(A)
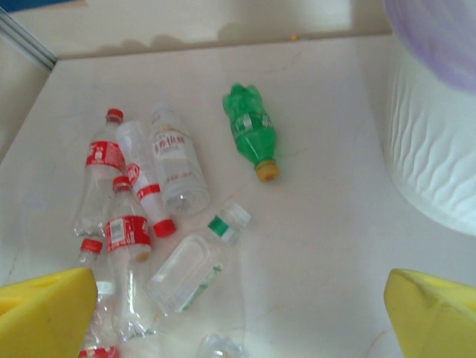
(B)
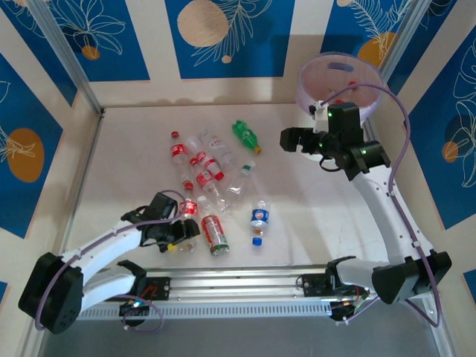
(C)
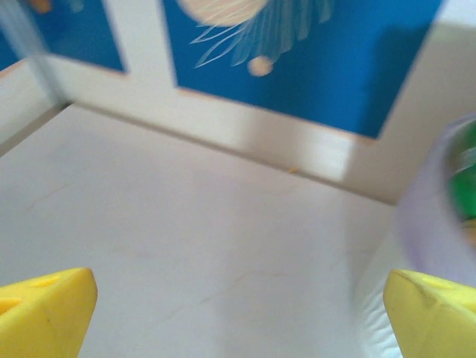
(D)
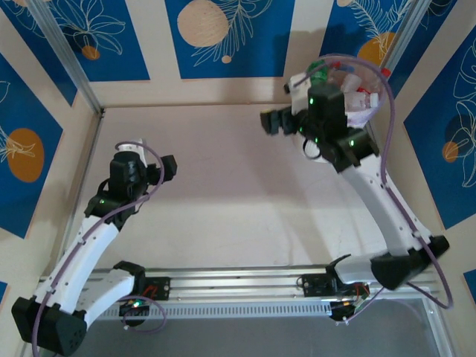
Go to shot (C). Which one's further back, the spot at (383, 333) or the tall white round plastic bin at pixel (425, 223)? The spot at (383, 333) is the more distant one.
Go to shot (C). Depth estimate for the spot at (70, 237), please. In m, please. About 0.54 m.
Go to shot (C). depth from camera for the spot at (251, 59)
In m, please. It's about 0.50 m away.
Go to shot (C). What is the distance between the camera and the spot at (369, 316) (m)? Depth: 0.37 m.
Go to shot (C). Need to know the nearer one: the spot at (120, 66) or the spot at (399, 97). The spot at (399, 97).
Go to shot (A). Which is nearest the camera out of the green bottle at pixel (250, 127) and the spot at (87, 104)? Should be the green bottle at pixel (250, 127).
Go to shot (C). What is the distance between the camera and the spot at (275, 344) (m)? 0.42 m, roughly.
